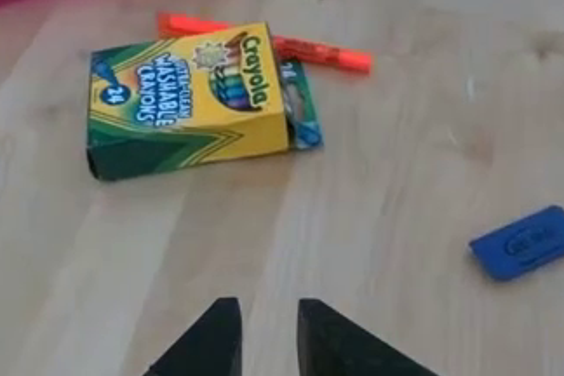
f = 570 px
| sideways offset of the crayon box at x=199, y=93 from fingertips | left 0.020m |
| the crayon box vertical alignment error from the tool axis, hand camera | up 0.022m |
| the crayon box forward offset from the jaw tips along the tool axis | 0.190m |
